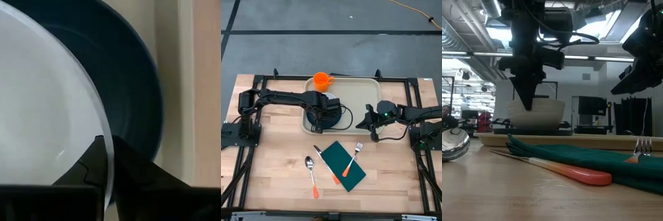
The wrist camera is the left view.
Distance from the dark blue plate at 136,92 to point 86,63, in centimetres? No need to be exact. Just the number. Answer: 5
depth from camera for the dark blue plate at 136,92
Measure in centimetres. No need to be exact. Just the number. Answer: 16
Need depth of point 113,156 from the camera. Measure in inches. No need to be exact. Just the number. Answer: 3
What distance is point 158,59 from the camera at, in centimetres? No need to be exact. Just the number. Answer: 17
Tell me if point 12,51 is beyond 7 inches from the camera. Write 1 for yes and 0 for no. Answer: 0
